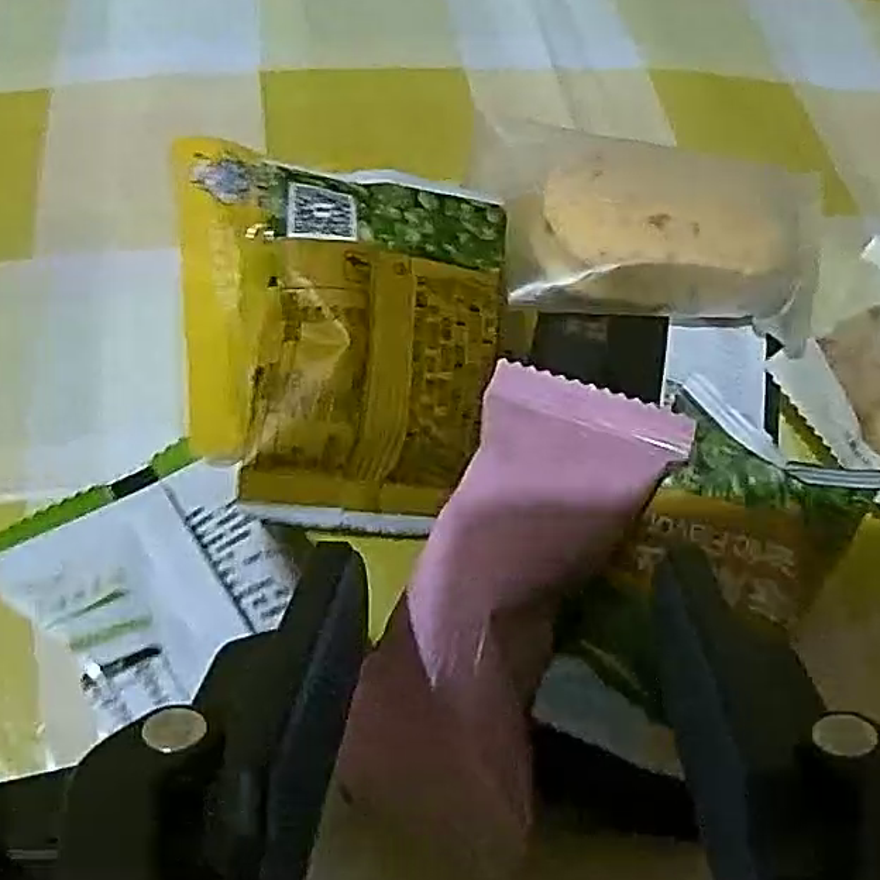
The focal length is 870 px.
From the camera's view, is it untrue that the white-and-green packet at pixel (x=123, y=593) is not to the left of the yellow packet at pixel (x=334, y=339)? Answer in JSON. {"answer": "yes"}
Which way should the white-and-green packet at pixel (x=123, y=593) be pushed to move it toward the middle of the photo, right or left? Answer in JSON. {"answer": "right"}
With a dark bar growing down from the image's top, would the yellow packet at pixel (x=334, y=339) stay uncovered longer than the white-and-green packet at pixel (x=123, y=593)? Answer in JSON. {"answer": "no"}
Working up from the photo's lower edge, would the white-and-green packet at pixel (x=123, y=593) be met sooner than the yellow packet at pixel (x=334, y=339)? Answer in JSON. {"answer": "yes"}
